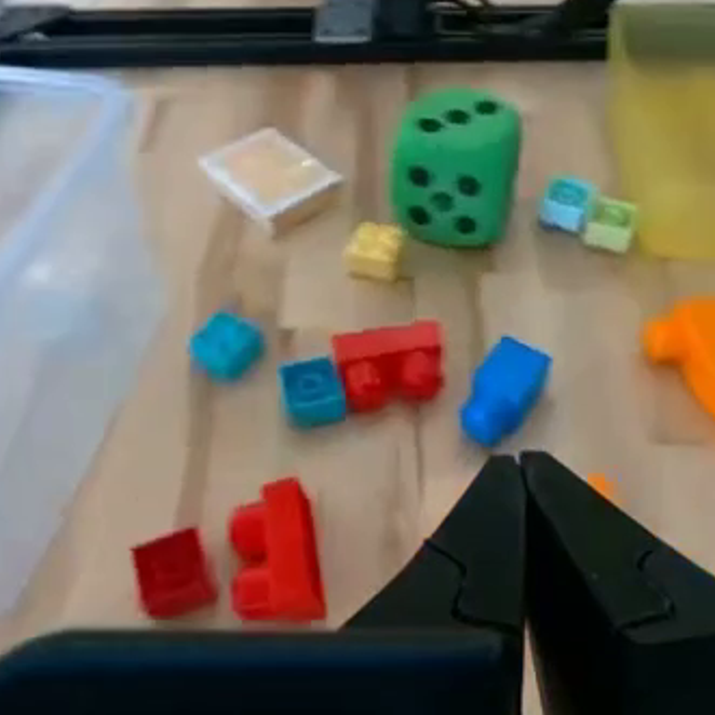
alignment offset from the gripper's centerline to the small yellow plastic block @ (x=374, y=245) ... 6.6 cm to the left and 3.4 cm down
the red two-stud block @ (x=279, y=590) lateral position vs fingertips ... 9.0 cm to the left
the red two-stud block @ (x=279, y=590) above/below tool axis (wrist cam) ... 15.1 cm down
